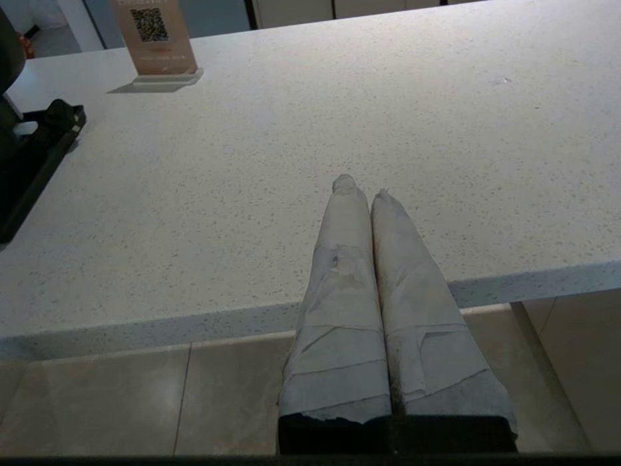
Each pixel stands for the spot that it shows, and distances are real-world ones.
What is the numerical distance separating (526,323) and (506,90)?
964mm

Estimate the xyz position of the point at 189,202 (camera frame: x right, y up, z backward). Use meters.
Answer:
(-0.109, 0.027, -0.392)

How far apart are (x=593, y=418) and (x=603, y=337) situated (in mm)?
226

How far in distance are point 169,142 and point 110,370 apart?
1.076 meters

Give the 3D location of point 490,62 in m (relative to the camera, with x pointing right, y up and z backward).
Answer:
(0.230, 0.217, -0.533)

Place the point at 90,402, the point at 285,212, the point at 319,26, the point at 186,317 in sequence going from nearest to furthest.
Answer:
the point at 186,317
the point at 285,212
the point at 319,26
the point at 90,402

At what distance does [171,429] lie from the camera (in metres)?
1.163

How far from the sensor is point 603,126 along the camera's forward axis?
0.408 metres

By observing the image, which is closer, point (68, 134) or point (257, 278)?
point (257, 278)

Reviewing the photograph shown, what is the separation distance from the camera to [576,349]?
3.051 feet

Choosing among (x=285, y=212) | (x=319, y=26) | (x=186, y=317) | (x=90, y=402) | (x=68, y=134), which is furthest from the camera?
(x=90, y=402)

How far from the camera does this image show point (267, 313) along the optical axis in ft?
1.010

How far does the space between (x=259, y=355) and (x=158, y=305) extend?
1.013 metres

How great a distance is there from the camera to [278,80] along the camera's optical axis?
1.825 feet

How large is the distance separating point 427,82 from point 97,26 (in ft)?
5.709

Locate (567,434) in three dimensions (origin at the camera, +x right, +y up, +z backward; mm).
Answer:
(640, -503, -1022)

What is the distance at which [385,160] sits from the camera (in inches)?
16.12

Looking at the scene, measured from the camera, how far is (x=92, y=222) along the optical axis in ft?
1.257

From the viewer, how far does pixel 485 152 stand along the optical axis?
40.0 centimetres

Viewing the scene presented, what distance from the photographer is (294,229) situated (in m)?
0.354

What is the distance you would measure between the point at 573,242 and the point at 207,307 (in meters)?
0.274

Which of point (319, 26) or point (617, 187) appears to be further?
point (319, 26)

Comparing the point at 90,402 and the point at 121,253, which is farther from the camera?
the point at 90,402
